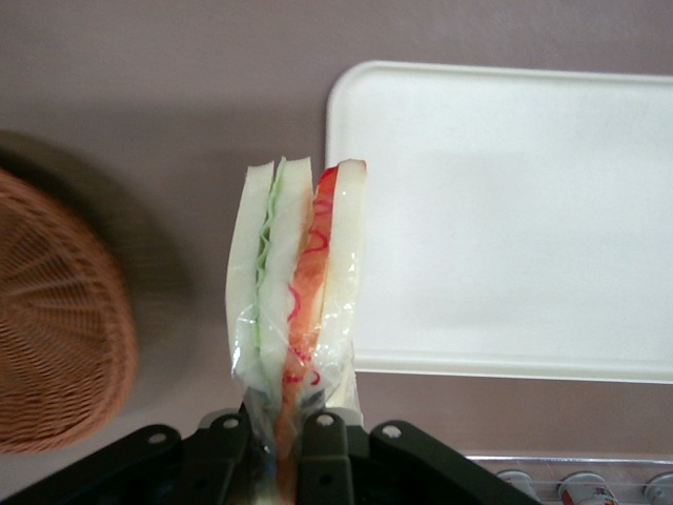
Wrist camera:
how far is it the spot at (x=502, y=46) to the spot at (x=594, y=286)
Answer in mm. Roughly is fine.
219
Any sandwich in view? (Y/N)
Y.
